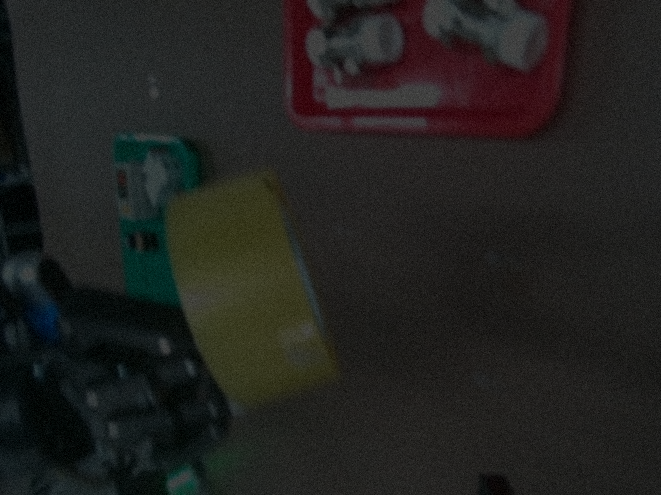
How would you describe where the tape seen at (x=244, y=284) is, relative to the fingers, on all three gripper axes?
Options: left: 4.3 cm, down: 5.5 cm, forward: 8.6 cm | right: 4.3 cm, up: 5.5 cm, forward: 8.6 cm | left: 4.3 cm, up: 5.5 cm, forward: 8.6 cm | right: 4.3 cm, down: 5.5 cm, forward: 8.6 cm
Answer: left: 4.3 cm, up: 5.5 cm, forward: 8.6 cm
